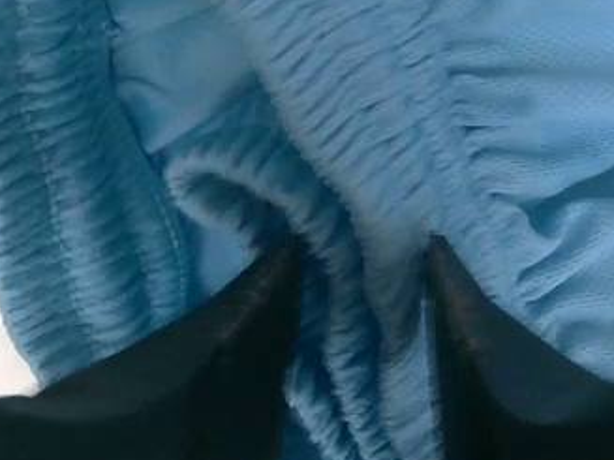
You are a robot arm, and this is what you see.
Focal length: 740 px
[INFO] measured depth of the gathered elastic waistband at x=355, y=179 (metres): 0.14
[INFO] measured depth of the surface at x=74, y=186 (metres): 0.17
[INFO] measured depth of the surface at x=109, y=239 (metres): 0.17
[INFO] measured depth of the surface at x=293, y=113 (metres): 0.14
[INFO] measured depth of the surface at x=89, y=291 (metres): 0.17
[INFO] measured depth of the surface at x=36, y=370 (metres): 0.18
